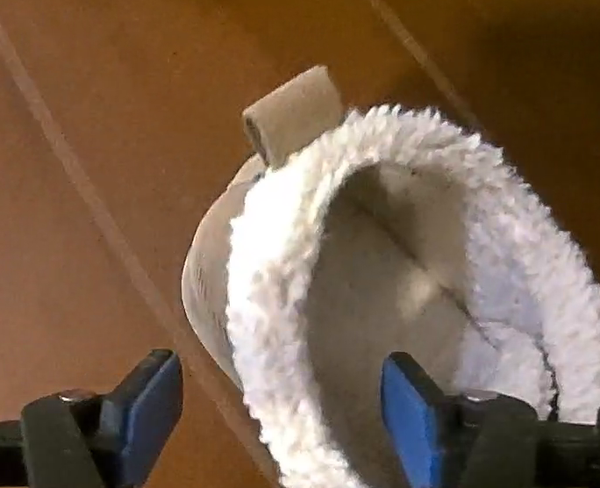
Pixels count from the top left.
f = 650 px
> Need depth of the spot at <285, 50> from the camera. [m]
It's 0.276 meters away.
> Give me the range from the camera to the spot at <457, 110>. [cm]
28.8 centimeters or so.
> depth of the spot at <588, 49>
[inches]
Approximately 12.8 inches.
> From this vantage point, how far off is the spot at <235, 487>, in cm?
22.0 centimeters from the camera.
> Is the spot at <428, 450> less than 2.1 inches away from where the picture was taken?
no
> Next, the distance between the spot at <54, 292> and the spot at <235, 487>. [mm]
Close to 94 millimeters.
